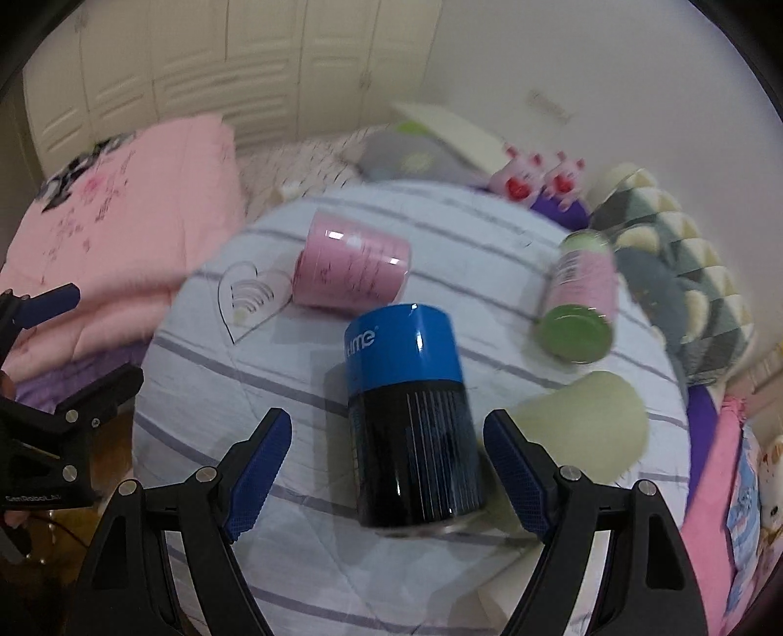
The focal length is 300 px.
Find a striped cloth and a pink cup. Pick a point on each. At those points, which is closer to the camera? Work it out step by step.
Striped cloth: pixel (319, 573), depth ≈ 13.3 cm
Pink cup: pixel (352, 265), depth ≈ 19.6 cm
Compare the depths: 13.3 < 19.6
Closer to the camera: striped cloth
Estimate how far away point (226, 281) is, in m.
0.223
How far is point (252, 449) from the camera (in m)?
0.085
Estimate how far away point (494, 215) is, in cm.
32.9
